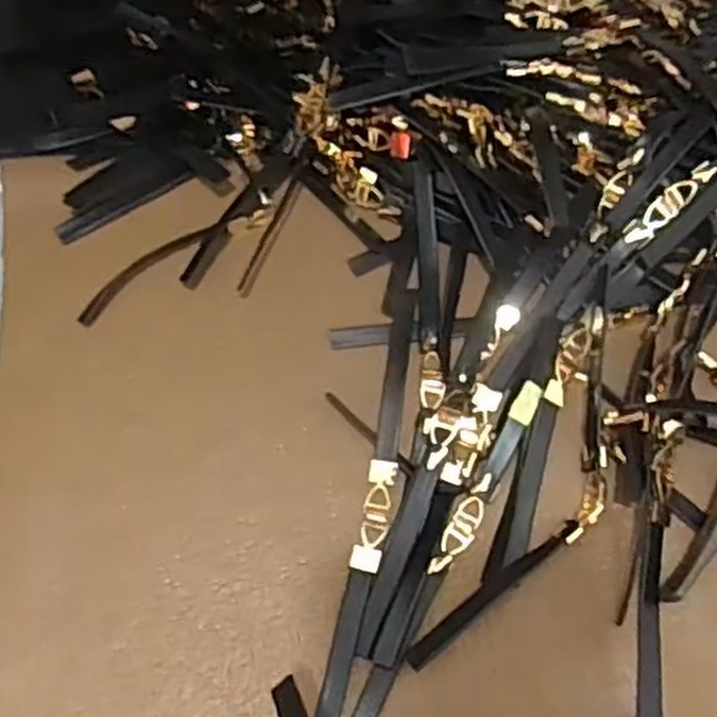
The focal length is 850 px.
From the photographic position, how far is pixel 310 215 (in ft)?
1.41

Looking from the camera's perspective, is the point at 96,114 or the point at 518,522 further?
the point at 96,114

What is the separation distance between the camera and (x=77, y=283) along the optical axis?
41.0 centimetres

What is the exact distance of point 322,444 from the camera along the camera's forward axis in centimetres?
38.3

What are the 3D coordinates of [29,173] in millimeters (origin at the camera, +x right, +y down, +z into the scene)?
(-165, -91, 434)

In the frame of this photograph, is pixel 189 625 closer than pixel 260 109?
Yes

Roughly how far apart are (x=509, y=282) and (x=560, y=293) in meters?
0.03

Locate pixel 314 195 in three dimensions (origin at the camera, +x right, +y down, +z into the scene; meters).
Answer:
(-0.022, -0.080, 0.432)

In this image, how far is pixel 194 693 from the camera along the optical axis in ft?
1.12

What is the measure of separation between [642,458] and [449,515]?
0.09 m

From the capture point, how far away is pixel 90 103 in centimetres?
47.8

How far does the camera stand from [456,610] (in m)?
0.35

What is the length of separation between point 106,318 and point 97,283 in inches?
0.79

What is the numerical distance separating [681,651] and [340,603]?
14.6 cm

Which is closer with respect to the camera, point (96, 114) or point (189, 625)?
point (189, 625)

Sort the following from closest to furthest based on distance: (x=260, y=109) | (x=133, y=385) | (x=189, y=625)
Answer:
1. (x=189, y=625)
2. (x=133, y=385)
3. (x=260, y=109)

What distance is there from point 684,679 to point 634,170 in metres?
0.23

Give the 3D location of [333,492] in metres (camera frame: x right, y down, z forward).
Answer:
(-0.011, 0.061, 0.374)

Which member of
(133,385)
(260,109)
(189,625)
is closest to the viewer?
(189,625)

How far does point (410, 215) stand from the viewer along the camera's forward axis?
421 mm

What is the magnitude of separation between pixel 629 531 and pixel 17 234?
323 millimetres

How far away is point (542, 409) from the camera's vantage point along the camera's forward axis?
0.39 meters

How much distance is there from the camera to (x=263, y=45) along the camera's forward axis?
0.46m
